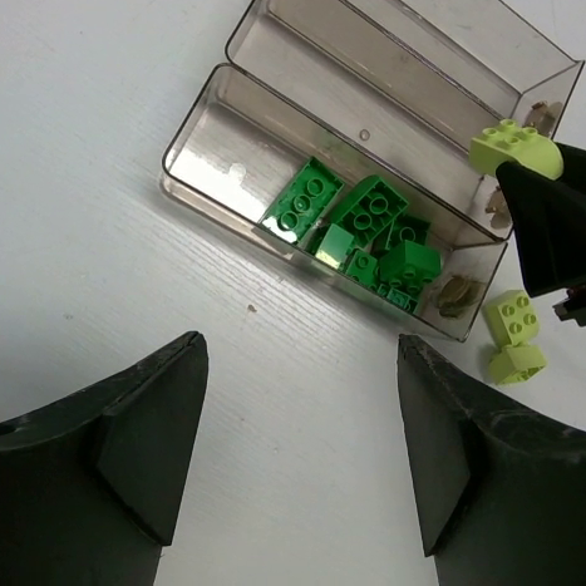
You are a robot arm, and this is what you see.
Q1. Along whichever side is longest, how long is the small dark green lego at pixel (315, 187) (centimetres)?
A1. about 6.1 cm

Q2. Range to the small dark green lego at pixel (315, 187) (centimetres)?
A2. about 36.2 cm

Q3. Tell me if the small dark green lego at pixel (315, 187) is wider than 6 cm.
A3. nope

